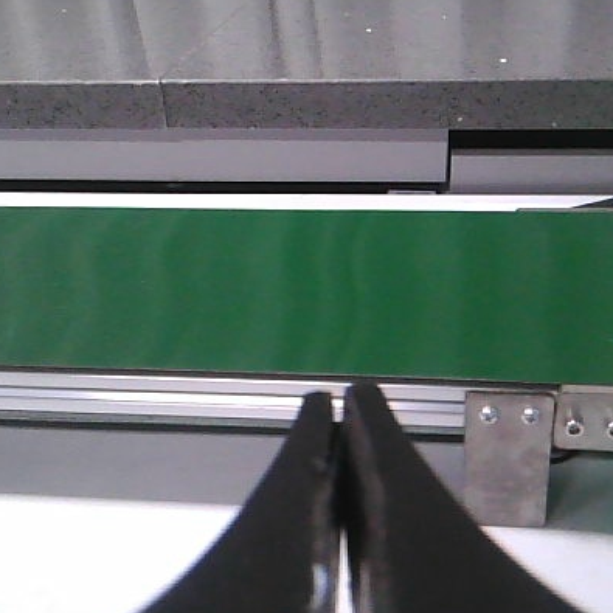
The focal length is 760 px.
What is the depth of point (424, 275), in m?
0.364
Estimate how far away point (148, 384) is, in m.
0.307
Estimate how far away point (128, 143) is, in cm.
62.3
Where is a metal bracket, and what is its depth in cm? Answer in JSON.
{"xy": [511, 457], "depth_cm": 30.1}
